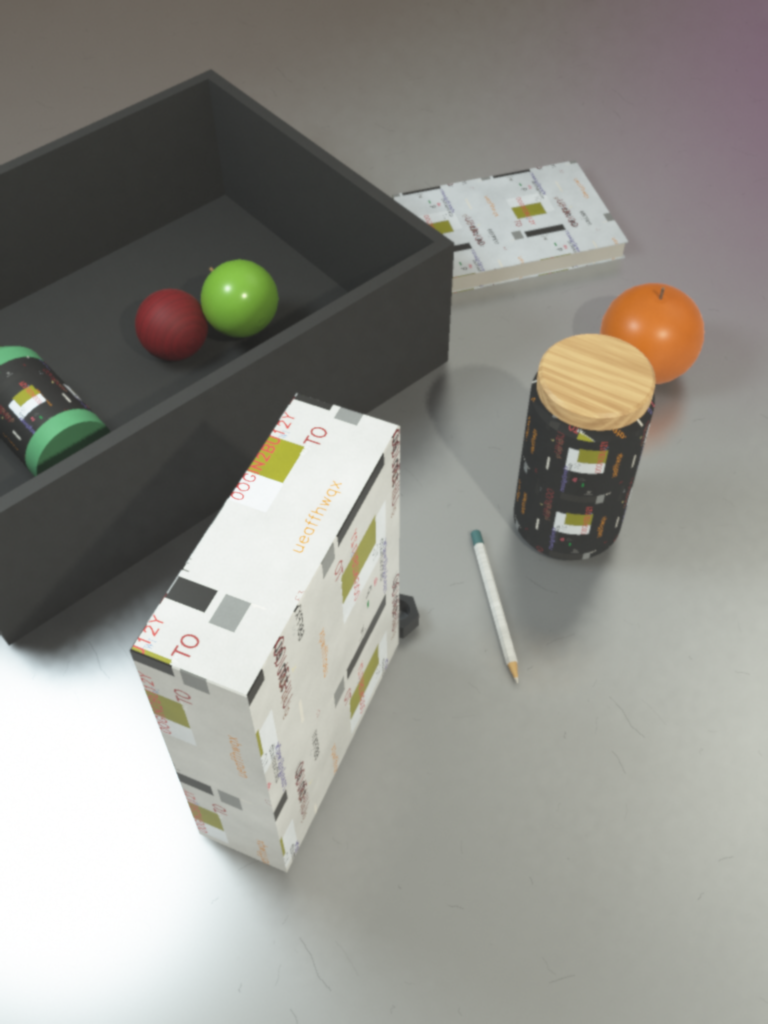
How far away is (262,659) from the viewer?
0.482 meters

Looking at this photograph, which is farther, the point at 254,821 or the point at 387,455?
the point at 254,821

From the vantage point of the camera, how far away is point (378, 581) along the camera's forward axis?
2.058 feet

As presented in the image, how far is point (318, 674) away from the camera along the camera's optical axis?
569 millimetres

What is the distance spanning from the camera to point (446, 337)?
0.871 m

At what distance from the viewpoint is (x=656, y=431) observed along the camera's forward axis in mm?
848

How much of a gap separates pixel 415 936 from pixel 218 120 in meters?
0.682

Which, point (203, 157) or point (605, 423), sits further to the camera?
point (203, 157)

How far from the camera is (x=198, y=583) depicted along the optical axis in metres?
0.505

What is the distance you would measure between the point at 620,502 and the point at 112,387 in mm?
408

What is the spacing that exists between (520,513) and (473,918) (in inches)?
10.72

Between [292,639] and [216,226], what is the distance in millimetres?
590

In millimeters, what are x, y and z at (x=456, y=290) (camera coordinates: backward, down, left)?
(-944, -188, -62)

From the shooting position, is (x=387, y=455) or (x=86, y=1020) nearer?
(x=387, y=455)

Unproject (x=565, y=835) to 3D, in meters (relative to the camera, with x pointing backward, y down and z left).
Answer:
(-0.658, 0.192, -0.108)

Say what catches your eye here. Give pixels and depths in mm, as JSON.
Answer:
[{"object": "ball", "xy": [171, 325], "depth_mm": 850}, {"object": "book", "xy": [519, 224], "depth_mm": 969}]

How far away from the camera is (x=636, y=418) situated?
668mm

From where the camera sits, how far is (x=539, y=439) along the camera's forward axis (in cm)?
69.6
